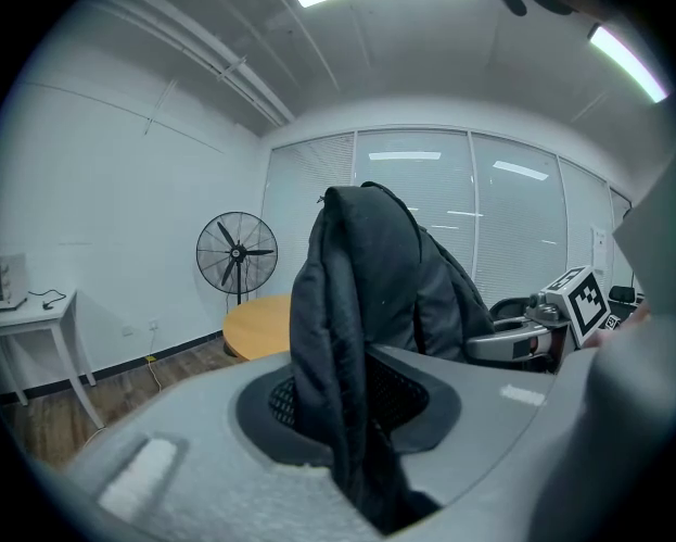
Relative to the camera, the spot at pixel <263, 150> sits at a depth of 67 inches.
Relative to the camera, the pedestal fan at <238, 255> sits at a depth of 53 inches.
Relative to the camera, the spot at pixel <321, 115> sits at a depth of 56 inches.
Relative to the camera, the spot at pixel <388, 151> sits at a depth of 49 inches.
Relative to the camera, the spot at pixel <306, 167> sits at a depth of 61 inches.
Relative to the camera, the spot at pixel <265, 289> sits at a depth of 72 inches.
